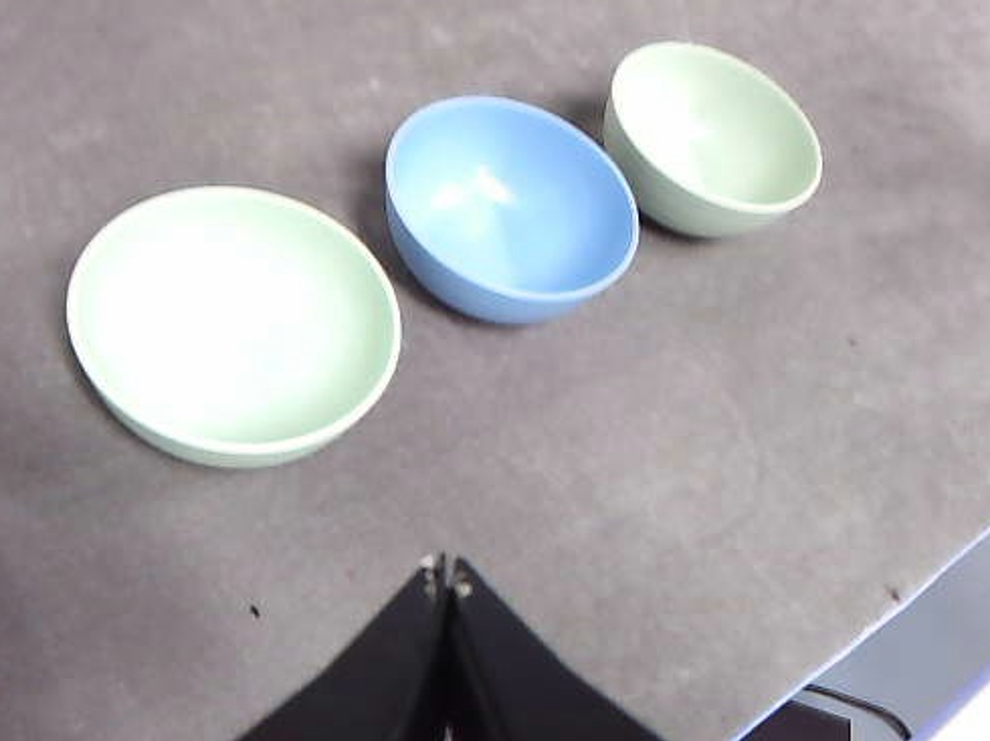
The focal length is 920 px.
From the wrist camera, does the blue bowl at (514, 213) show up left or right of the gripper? right
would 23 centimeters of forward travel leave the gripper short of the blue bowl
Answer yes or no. yes
